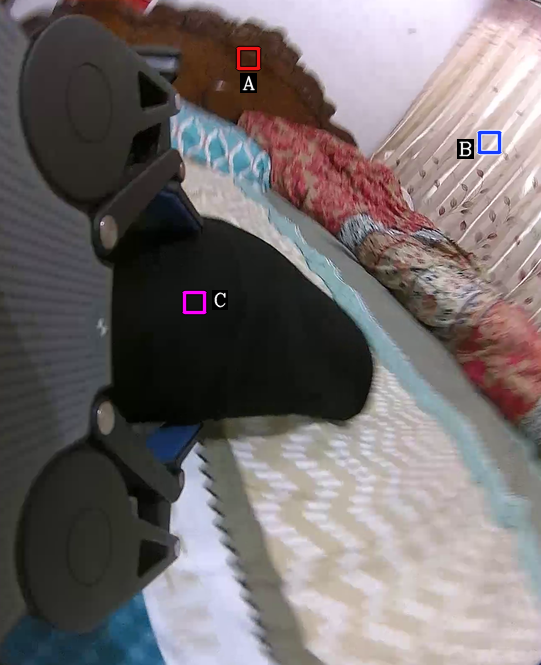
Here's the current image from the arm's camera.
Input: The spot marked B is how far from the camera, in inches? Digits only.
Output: 38
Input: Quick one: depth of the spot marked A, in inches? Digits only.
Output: 33
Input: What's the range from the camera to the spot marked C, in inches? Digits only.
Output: 4
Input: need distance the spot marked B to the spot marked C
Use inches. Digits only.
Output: 62
